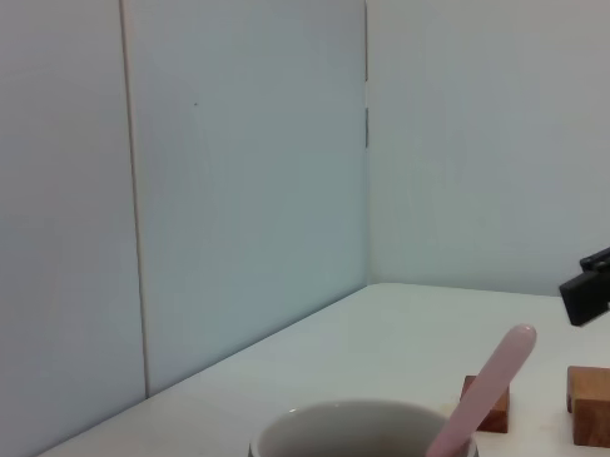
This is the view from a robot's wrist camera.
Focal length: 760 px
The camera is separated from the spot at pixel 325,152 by 771mm.
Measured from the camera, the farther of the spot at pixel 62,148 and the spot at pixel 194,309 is the spot at pixel 194,309.
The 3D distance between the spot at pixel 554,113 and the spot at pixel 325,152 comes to 232mm.
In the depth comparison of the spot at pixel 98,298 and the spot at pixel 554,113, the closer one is the spot at pixel 98,298.
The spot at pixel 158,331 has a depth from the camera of 555mm.
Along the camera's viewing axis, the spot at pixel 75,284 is 482mm out.
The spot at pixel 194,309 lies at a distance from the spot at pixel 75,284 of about 128mm.
